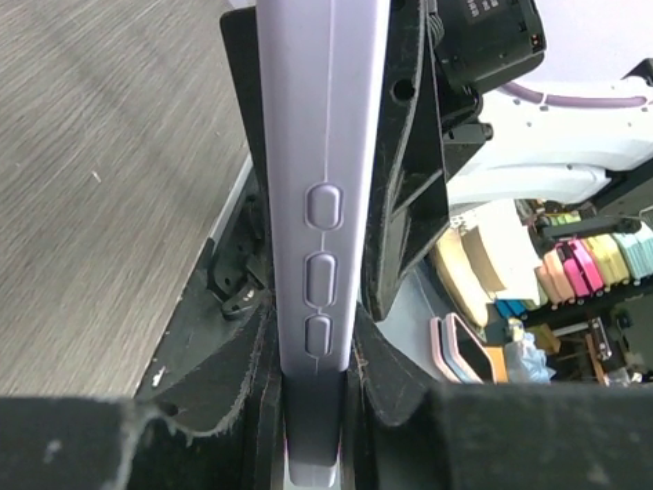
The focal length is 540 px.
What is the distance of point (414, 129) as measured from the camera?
8.57 inches

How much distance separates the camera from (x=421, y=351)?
73.4 cm

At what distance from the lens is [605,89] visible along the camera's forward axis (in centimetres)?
40.6

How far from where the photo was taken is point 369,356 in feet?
0.32

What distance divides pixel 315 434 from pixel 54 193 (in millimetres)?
277

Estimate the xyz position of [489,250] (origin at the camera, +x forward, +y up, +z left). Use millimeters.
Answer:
(855, -9, -256)

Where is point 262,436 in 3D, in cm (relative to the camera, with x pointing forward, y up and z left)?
(6.9, -2.5, 0.8)

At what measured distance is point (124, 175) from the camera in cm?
37.8

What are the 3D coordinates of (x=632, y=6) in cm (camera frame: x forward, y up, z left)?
(63.2, 28.1, -36.1)

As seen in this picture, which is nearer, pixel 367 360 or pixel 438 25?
pixel 367 360

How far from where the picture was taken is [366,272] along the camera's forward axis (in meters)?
0.18

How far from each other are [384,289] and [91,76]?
30.0 centimetres

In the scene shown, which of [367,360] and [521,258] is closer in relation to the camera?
[367,360]

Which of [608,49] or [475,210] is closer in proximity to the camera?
[608,49]

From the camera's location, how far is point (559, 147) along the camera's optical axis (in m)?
0.40

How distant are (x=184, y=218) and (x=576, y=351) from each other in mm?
4363

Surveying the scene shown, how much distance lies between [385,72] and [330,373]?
0.419ft

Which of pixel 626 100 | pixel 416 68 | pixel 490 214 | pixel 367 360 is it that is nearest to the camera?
pixel 367 360

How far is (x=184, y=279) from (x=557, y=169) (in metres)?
0.30

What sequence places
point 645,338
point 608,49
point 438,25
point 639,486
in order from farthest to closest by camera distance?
point 645,338 → point 608,49 → point 438,25 → point 639,486

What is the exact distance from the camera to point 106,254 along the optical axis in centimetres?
34.0

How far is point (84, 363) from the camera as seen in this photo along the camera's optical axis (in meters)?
0.30

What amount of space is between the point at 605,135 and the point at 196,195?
317mm
